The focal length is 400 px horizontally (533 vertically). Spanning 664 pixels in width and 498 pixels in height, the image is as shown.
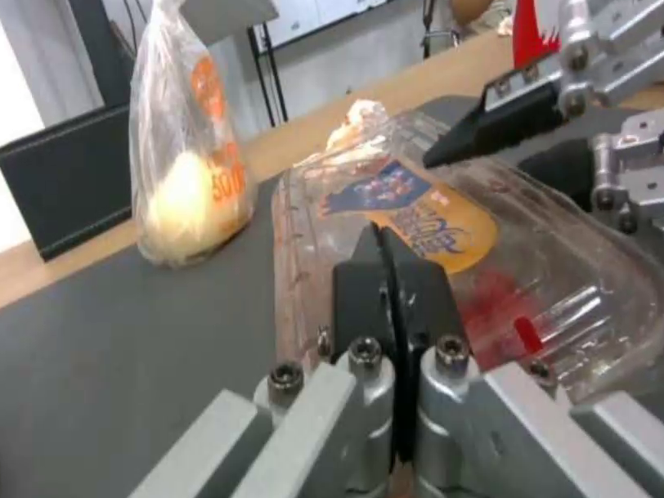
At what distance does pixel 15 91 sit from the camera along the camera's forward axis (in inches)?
20.84

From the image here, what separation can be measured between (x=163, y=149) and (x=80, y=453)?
15.6cm

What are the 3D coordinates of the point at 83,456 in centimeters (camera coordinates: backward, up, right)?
(-16.6, -6.5, -10.3)

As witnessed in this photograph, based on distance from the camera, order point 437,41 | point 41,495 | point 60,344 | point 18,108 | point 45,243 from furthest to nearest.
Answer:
point 437,41 > point 18,108 > point 45,243 > point 60,344 > point 41,495

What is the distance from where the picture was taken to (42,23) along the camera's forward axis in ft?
2.227

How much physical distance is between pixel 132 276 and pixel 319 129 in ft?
0.955

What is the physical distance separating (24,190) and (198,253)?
24.1 centimetres

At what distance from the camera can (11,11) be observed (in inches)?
22.20

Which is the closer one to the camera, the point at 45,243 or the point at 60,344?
the point at 60,344

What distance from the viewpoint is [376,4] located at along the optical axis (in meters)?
2.879

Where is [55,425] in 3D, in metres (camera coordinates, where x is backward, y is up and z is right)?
(-0.189, -0.063, -0.131)

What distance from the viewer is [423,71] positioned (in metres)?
0.634

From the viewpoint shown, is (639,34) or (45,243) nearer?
(639,34)

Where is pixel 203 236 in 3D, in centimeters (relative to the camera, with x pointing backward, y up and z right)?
(-27.7, 0.6, -8.8)

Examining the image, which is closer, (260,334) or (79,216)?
(260,334)

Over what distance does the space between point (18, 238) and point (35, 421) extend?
1.533 ft

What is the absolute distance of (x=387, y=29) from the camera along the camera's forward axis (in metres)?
3.140

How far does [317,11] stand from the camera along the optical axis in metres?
2.714

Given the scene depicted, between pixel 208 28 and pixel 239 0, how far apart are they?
8.69 inches

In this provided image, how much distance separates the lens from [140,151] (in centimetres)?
27.8

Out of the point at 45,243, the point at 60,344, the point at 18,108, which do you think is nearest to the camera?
the point at 60,344

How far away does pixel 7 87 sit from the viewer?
52.5 cm

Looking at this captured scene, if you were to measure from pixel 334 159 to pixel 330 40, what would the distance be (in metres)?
2.873
